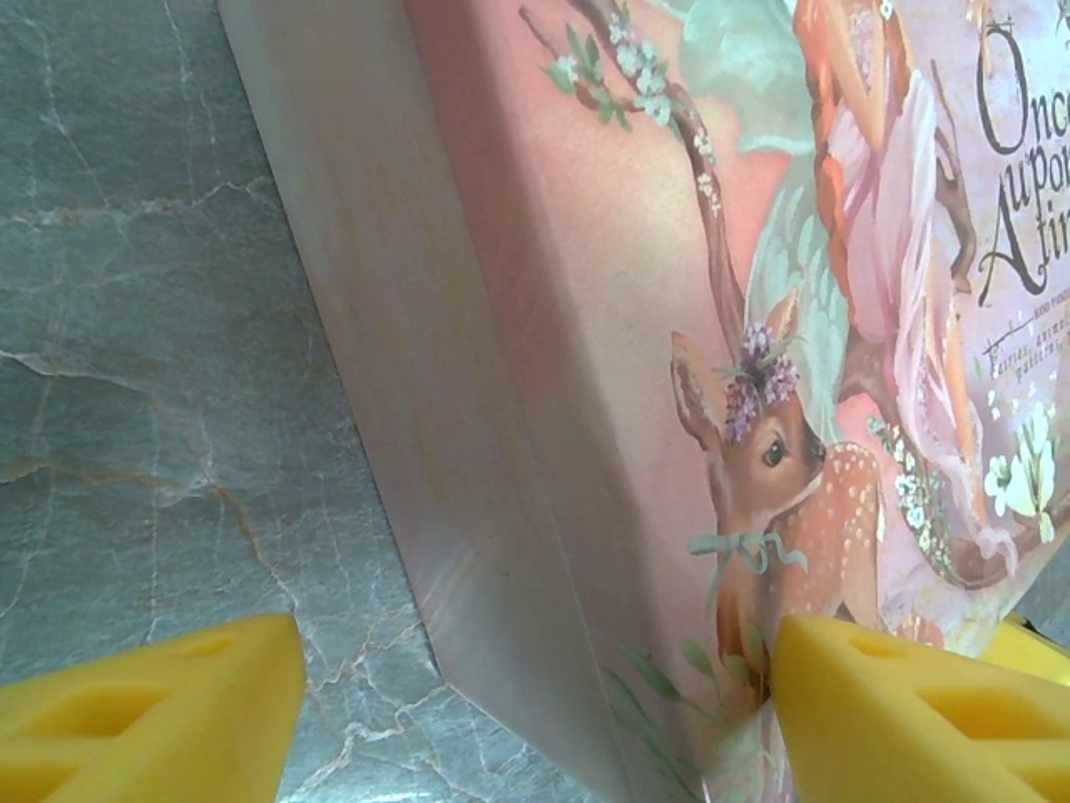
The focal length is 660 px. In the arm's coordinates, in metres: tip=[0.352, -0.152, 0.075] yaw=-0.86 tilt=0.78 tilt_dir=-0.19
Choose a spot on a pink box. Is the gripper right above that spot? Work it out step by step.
Pink box: pixel (692, 283)
Spot straight below the gripper: (359, 561)
Error right in the picture ≈ 0.011 m
Error up in the picture ≈ 0.049 m
Picture right, in the arm's axes = (cos(yaw), sin(yaw)) = (cos(-0.86), sin(-0.86)) = (0.652, -0.758)
Picture up, in the arm's axes = (-sin(yaw), cos(yaw)) = (0.758, 0.652)
Move = error right × picture right + error up × picture up = 0.011 × (0.652, -0.758) + 0.049 × (0.758, 0.652) = (0.044, 0.024) m
Goal = tip + move = (0.352, -0.152) + (0.044, 0.024) = (0.396, -0.128) m
Distance to move = √(0.044² + 0.024²) = 0.050 m
Lined up (within 0.02 m)? 0.050 ≥ 0.02, so no
